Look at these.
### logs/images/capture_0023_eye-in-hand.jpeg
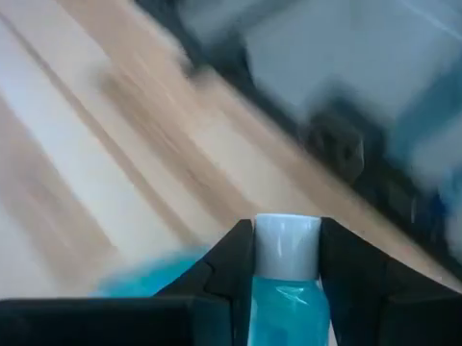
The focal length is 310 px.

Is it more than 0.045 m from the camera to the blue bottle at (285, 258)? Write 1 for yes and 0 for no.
1
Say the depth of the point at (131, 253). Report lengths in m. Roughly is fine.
0.20 m
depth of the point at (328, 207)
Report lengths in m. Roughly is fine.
0.21 m
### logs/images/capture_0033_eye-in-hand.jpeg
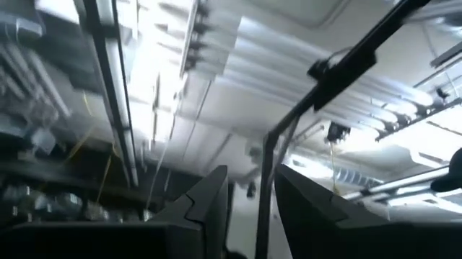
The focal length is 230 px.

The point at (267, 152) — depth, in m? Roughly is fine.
1.04 m
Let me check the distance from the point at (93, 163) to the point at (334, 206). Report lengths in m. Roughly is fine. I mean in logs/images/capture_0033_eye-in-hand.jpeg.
4.18 m
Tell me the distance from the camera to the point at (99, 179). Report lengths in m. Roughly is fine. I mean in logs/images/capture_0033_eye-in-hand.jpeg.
3.62 m
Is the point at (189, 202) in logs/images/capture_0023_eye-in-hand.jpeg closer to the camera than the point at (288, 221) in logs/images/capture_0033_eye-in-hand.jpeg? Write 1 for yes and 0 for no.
0
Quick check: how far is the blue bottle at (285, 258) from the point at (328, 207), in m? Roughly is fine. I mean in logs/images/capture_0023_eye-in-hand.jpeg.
0.13 m
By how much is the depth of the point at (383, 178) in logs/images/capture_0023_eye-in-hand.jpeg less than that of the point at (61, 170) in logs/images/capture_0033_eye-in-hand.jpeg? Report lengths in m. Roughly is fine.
3.26 m
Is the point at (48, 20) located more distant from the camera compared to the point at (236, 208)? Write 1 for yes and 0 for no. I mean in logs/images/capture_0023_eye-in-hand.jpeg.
1
